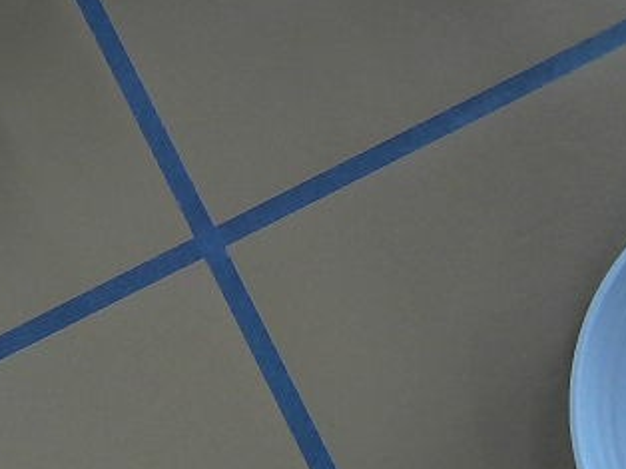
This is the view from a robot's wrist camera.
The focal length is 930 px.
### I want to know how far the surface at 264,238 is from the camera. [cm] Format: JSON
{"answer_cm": 40}

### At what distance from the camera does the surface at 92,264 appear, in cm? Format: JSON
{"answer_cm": 40}

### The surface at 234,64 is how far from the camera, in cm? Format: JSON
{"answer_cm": 41}

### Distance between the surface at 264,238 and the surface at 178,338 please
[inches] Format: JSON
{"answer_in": 2}

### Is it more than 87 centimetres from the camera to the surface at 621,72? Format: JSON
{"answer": false}

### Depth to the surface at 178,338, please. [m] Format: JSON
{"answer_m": 0.39}

